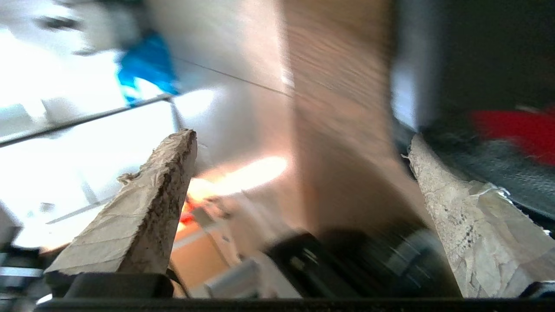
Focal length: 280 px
Q: I want to know how far point (391,270) is from the camera. [inches] Round it.
A: 16
Q: Estimate how far from the lens point (433,262) is. [inches] Round it.
A: 17
Q: What's the distance from my viewpoint to point (325,275)? [inches] Round it.
A: 16
Q: Tell me if point (292,252) is beyond 10 in from the camera. Write 1 for yes and 0 for no.
A: 1
Q: If I'm looking through this camera, how far away is point (318,258)? [inches] Round it.
A: 18
Q: Give me the range from the camera to point (420,208). [inches] Round it.
A: 17
Q: What distance separates point (391,270) from point (359,267)? [inches] Round it.
A: 2
Q: Please verify whether the lens is less than 40 in from point (359,267). Write 1 for yes and 0 for no.
A: 1
